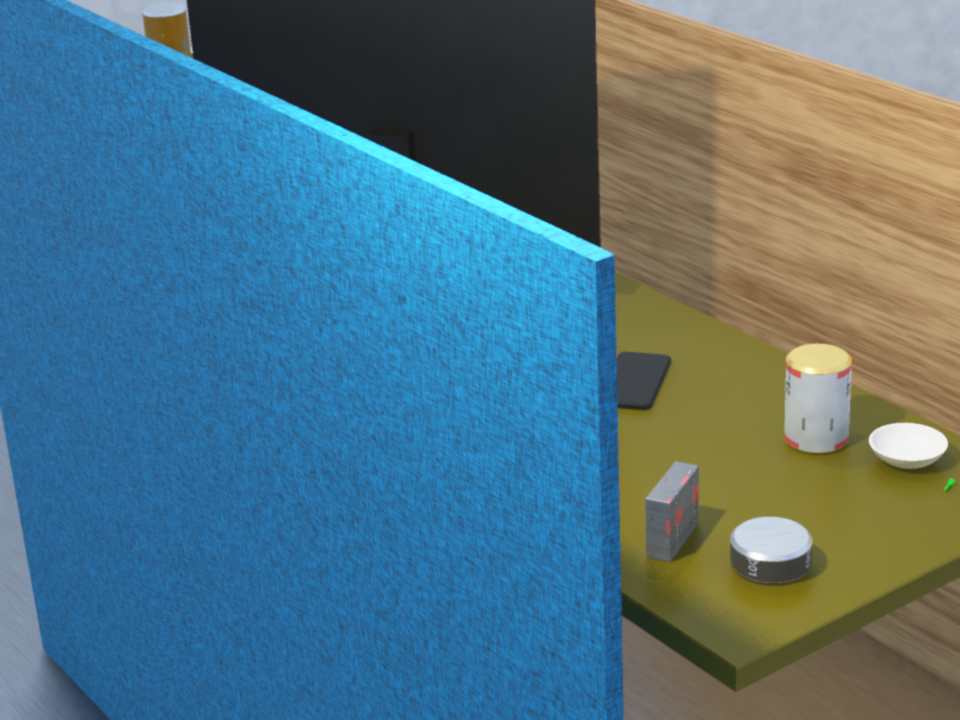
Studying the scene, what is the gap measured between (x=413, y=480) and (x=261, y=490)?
36.8 cm

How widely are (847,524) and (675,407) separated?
0.33 meters

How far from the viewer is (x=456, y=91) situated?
8.118ft

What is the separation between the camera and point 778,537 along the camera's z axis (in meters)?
2.06

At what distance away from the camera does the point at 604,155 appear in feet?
10.88

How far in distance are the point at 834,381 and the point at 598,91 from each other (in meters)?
1.16

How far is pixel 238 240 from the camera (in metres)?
2.15

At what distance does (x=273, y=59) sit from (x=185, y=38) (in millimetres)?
871

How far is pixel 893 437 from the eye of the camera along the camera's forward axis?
228.5cm

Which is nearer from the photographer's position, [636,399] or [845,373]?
[845,373]

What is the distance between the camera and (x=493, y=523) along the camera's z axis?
73.77 inches

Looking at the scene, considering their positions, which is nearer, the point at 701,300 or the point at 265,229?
the point at 265,229

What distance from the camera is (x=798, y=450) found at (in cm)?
229.0

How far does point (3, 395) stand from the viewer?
2.98m

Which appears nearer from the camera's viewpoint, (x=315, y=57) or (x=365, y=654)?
(x=365, y=654)

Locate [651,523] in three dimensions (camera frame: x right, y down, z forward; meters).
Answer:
(0.180, 0.172, 2.080)

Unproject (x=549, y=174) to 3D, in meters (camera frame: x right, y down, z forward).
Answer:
(0.088, -0.234, 2.491)
